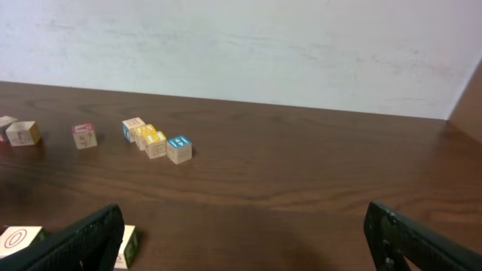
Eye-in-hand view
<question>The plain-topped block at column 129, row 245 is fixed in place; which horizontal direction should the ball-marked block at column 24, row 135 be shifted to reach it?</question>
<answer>right</answer>
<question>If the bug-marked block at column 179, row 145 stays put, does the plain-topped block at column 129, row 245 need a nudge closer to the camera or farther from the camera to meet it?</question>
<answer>farther</answer>
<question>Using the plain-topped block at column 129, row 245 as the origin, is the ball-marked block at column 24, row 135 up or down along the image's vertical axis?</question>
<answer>up</answer>
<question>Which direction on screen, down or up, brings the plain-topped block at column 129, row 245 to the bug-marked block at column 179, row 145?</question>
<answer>up</answer>
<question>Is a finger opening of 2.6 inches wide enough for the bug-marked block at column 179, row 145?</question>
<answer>Yep.</answer>
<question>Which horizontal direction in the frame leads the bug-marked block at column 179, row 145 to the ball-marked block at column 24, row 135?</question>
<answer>left</answer>
